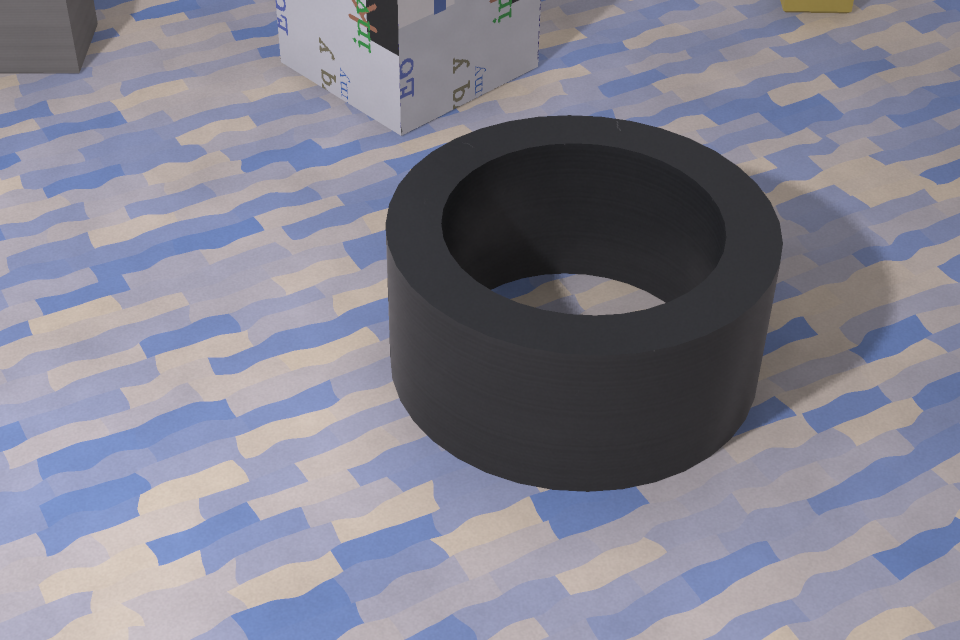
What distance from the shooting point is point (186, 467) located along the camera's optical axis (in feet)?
1.265

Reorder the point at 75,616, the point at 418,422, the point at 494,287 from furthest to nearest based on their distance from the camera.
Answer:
the point at 494,287, the point at 418,422, the point at 75,616

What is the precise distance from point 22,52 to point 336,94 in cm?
11.5

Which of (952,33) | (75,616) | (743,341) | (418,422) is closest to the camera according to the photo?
(75,616)

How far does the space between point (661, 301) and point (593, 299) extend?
0.021m

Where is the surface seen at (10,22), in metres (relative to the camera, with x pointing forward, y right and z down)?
(0.519, -0.167, -0.106)

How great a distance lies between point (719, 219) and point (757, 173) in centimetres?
10.3

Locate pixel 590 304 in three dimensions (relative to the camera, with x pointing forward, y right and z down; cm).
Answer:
(43.9, 3.3, -0.5)

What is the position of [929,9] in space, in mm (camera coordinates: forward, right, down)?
(580, 179, -124)

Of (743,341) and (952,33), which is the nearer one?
(743,341)

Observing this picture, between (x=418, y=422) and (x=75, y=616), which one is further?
(x=418, y=422)

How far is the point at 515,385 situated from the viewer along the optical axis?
36.1 centimetres

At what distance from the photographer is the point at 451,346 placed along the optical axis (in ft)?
1.198

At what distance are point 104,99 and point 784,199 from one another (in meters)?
0.241

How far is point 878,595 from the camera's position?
1.169ft

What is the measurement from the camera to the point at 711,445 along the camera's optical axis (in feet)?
1.273

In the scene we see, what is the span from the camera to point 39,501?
376mm

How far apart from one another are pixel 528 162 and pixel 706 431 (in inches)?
3.74

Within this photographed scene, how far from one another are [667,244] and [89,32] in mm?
250

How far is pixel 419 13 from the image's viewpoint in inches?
18.94

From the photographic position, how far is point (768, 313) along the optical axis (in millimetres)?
383

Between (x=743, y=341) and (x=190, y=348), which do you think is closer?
(x=743, y=341)

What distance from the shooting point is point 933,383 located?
16.31 inches
